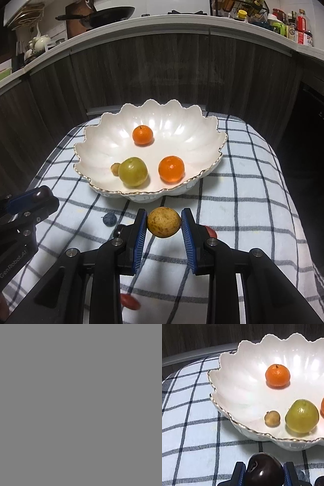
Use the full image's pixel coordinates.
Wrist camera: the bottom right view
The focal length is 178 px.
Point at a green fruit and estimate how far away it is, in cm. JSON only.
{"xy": [301, 416], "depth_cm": 23.2}
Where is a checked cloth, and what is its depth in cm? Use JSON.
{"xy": [185, 445], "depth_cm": 26.0}
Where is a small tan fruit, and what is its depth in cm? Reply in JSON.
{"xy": [272, 417], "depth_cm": 26.1}
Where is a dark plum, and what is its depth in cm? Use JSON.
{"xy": [263, 478], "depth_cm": 10.7}
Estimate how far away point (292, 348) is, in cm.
36.6
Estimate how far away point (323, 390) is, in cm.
32.5
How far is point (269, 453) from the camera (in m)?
0.249
